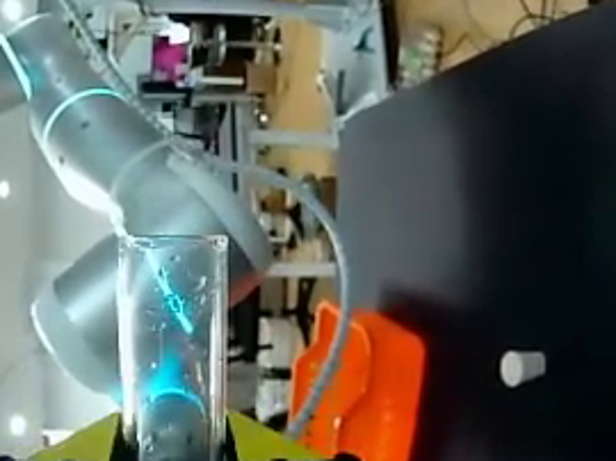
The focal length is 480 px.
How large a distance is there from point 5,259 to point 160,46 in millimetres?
2781

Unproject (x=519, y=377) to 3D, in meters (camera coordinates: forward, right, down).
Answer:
(0.278, 0.139, 0.089)

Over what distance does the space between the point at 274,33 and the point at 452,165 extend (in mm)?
4189

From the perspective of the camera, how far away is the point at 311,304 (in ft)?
10.34

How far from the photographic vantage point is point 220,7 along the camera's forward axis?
2.17 meters

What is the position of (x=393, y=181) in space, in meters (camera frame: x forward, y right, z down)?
(0.519, 0.094, -0.052)

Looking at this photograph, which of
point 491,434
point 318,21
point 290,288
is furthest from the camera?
point 290,288

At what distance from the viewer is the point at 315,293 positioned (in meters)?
3.15

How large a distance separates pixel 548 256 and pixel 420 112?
213 millimetres

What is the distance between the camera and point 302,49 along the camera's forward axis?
3.47m

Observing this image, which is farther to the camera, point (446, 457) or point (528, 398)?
point (446, 457)

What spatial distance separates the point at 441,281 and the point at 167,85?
4.88m

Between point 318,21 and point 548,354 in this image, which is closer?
point 548,354

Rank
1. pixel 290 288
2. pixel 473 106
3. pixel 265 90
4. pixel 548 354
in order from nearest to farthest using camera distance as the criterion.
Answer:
pixel 548 354 < pixel 473 106 < pixel 290 288 < pixel 265 90

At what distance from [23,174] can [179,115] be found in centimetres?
177.6

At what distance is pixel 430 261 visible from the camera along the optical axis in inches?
17.45

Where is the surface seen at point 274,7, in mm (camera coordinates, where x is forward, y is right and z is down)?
(2230, -112, -1095)

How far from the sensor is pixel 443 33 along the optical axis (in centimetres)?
168.3

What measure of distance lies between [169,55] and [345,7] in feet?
10.32

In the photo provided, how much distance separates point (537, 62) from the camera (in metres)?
0.29

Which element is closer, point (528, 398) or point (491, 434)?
point (528, 398)

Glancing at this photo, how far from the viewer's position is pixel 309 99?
3367mm

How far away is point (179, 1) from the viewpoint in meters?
2.10
